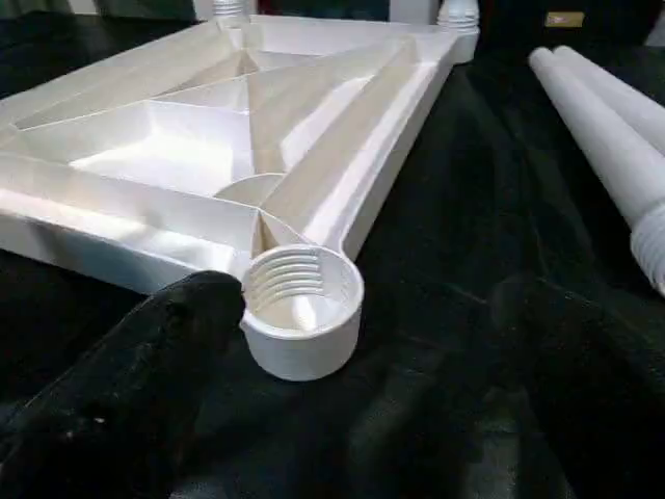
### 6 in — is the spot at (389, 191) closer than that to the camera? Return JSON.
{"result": false}

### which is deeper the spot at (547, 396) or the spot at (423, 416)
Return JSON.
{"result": "spot at (423, 416)"}

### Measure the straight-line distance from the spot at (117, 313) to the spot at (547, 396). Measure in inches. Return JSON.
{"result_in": 7.8}

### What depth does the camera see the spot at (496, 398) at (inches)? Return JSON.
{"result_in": 6.5}

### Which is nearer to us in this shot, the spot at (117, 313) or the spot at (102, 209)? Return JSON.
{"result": "spot at (117, 313)"}

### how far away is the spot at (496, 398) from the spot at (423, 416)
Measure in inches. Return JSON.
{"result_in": 1.2}

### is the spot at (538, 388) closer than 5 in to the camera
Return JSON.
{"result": true}

